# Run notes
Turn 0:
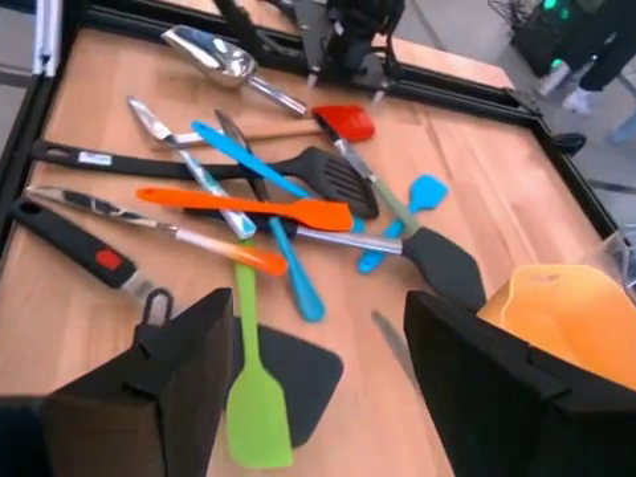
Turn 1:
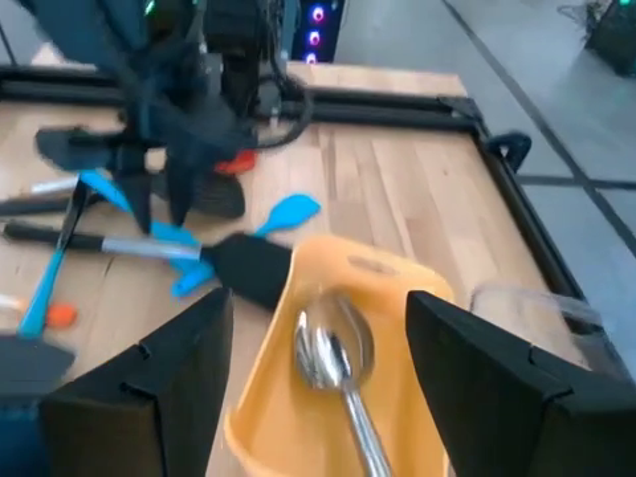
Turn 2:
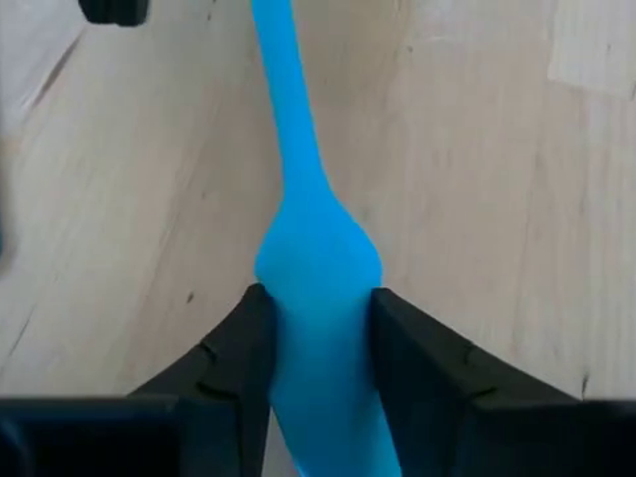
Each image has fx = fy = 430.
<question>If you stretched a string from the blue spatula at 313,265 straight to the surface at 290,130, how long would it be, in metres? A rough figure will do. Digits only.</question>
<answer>0.04</answer>
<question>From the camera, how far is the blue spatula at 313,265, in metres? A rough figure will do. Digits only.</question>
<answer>0.10</answer>
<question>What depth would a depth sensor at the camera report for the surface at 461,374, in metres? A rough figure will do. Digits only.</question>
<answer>0.07</answer>
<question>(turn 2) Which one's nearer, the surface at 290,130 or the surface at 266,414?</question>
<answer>surface at 266,414</answer>
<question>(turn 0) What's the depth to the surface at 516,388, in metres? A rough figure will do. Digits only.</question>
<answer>0.07</answer>
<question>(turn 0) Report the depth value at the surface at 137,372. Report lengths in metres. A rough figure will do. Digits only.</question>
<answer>0.06</answer>
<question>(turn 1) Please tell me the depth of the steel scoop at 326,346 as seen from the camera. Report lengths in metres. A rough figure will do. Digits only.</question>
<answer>0.36</answer>
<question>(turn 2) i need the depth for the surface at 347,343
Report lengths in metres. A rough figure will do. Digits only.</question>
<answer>0.10</answer>
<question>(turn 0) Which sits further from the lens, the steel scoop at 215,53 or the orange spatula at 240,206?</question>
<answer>steel scoop</answer>
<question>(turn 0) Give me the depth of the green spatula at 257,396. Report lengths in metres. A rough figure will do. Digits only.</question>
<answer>0.29</answer>
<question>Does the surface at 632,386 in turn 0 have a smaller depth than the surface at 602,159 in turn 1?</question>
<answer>yes</answer>
